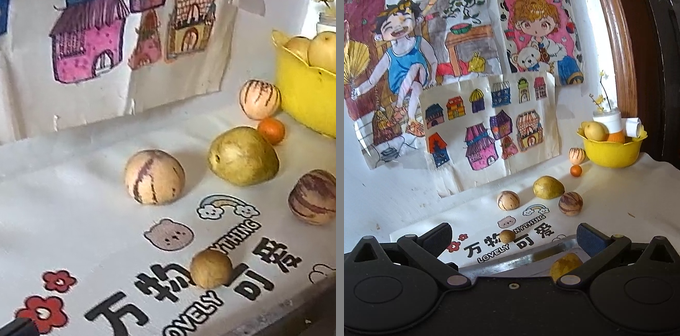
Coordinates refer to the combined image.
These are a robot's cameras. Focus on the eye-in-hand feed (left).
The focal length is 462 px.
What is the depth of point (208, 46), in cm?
50.6
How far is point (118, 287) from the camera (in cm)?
29.8
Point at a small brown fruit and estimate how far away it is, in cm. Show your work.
Position in the image: (211, 268)
Edge pixels: (191, 278), (231, 260)
Size in pixels = sqrt((231 - 191)^2 + (278 - 260)^2) = 44 px
Physical size ≈ 3.0 cm
Distance = focal length * physical size / size in pixels = 462 * 3.0 / 44 = 31.5 cm
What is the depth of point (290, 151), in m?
0.532
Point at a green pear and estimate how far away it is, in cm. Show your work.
Position in the image: (244, 156)
Edge pixels: (212, 172), (271, 144)
Size in pixels = sqrt((271 - 212)^2 + (172 - 144)^2) = 65 px
Physical size ≈ 6.0 cm
Distance = focal length * physical size / size in pixels = 462 * 6.0 / 65 = 42.6 cm
